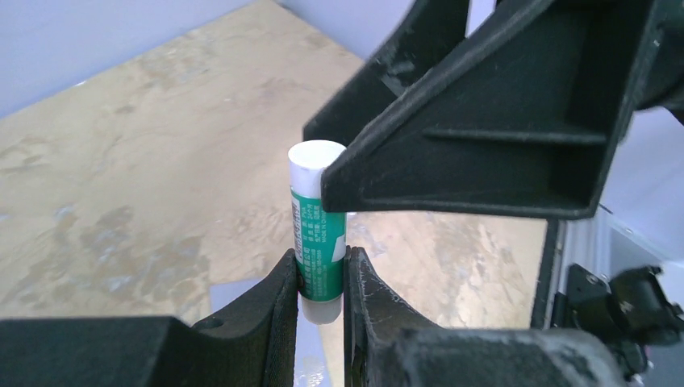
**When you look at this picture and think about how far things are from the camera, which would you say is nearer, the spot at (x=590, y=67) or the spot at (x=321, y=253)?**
It's the spot at (x=590, y=67).

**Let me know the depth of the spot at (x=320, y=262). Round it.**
It's 0.12 m away.

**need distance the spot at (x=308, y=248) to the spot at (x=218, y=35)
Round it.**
0.60 m

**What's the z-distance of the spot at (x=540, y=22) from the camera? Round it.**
Estimated at 0.08 m.

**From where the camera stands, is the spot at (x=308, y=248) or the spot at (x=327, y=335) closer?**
The spot at (x=308, y=248) is the nearer one.

